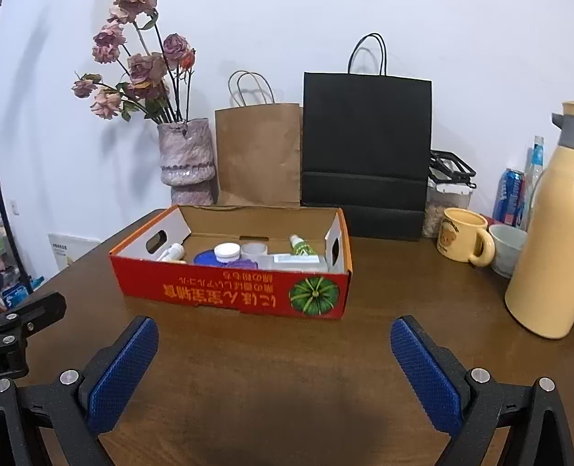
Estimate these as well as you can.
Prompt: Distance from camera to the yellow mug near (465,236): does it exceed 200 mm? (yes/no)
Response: yes

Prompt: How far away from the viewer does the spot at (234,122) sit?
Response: 58.5 cm

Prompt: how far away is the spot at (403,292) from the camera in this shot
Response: 37.7 cm

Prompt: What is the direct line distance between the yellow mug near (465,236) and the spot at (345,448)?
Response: 40.8 cm

